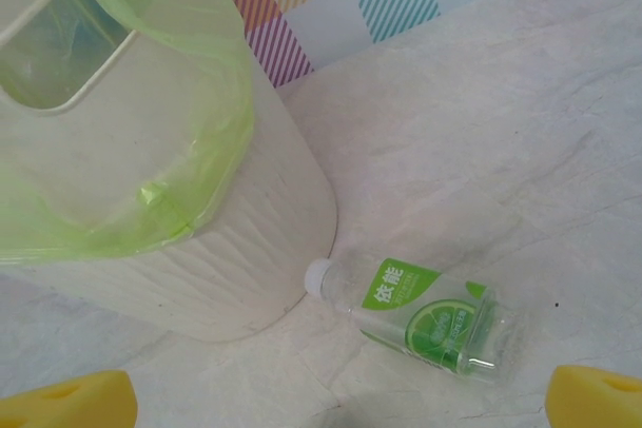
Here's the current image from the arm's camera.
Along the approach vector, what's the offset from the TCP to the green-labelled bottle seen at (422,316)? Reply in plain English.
The green-labelled bottle seen at (422,316): 142 mm.
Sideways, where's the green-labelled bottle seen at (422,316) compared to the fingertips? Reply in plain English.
About 54 mm right.
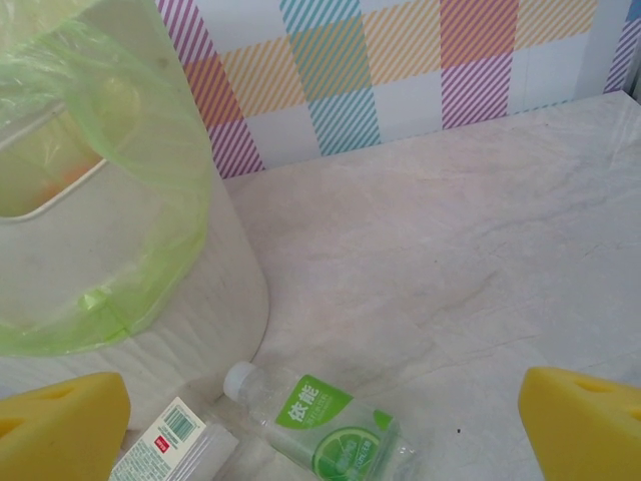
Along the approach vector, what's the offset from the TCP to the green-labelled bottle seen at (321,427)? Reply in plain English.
The green-labelled bottle seen at (321,427): 115 mm.
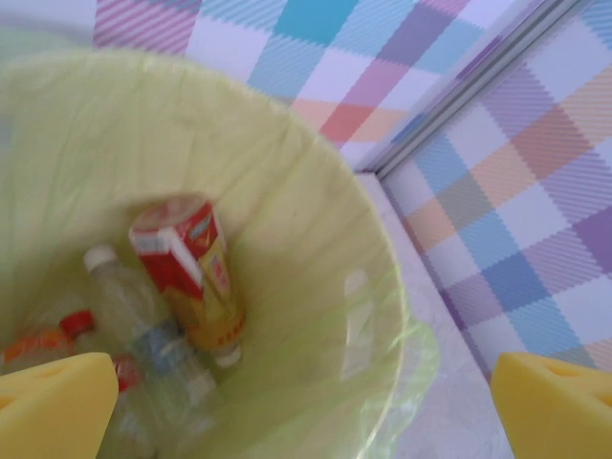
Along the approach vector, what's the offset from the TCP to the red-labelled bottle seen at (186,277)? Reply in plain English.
The red-labelled bottle seen at (186,277): 203 mm.
